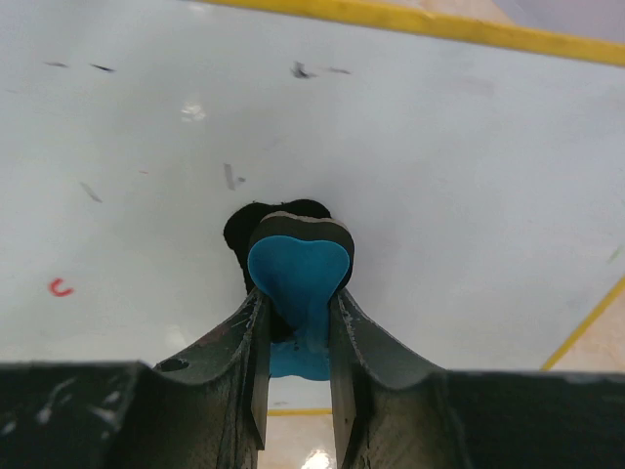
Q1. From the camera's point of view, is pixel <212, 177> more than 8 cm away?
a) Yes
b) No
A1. a) Yes

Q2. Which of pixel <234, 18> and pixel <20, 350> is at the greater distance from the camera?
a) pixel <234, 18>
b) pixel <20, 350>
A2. b) pixel <20, 350>

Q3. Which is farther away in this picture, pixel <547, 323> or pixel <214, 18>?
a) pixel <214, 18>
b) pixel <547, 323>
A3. b) pixel <547, 323>

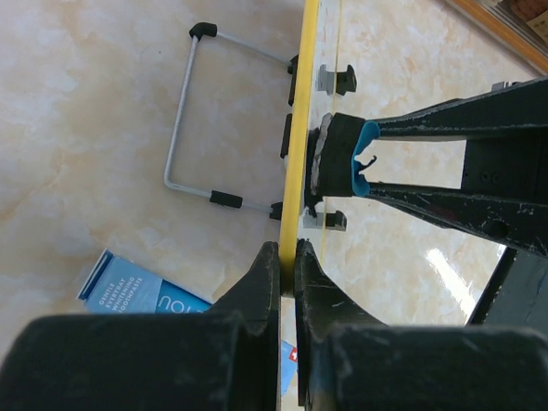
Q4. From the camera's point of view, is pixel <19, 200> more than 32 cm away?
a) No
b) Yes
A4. a) No

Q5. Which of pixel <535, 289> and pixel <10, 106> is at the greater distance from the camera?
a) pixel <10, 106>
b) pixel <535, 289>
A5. b) pixel <535, 289>

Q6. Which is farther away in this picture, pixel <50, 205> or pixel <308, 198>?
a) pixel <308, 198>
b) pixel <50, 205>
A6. b) pixel <50, 205>

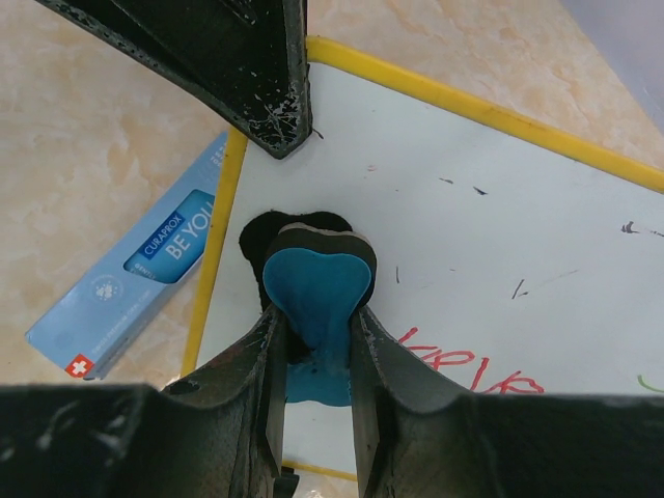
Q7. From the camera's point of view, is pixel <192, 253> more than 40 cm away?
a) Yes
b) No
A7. b) No

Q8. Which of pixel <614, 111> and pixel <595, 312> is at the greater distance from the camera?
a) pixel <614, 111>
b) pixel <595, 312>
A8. a) pixel <614, 111>

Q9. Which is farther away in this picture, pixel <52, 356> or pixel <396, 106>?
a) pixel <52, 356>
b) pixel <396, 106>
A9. a) pixel <52, 356>

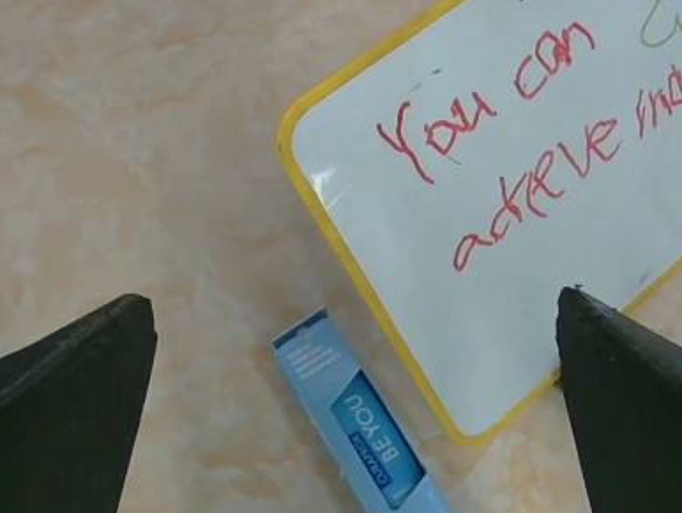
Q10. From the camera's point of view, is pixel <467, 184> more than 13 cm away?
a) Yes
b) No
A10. a) Yes

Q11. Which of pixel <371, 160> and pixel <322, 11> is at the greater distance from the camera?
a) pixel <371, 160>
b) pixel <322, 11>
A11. b) pixel <322, 11>

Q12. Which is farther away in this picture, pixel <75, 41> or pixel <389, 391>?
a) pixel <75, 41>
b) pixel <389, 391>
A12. a) pixel <75, 41>

